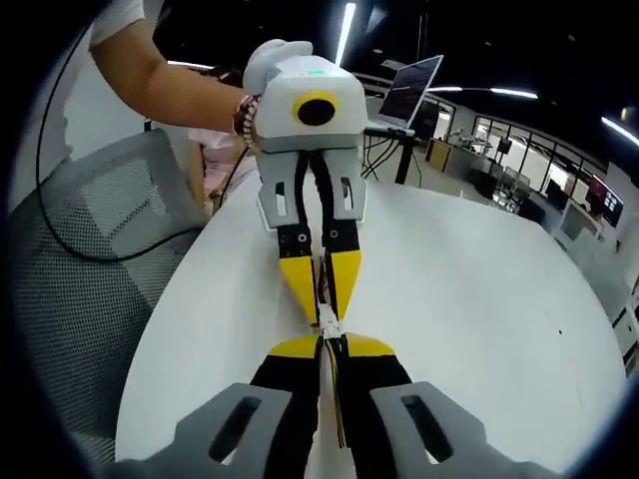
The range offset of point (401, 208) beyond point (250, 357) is 27.4 cm.
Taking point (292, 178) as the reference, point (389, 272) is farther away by 10.6 cm.
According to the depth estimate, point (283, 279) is 22.6 cm from the camera.
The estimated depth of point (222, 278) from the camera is 21.3 cm.
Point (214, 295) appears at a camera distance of 19.3 cm.
